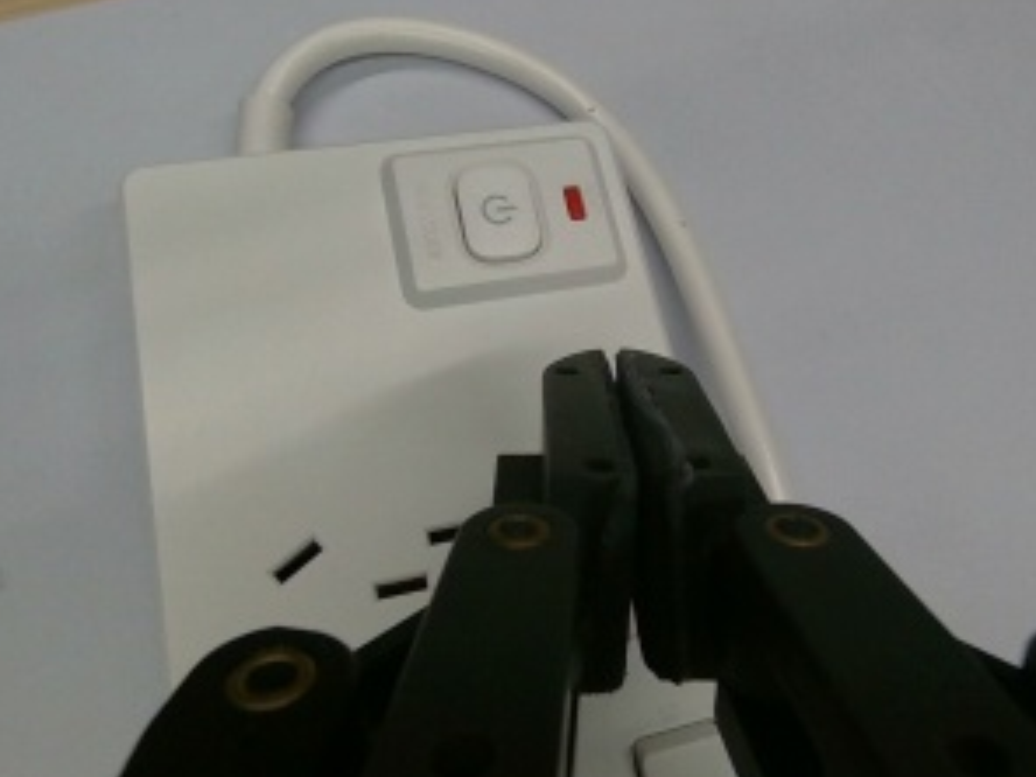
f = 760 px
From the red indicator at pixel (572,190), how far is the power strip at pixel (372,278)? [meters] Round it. around 0.04m
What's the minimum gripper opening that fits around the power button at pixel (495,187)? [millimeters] around 12mm
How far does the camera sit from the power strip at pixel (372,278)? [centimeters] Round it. around 13cm
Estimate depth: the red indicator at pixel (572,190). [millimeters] around 134mm
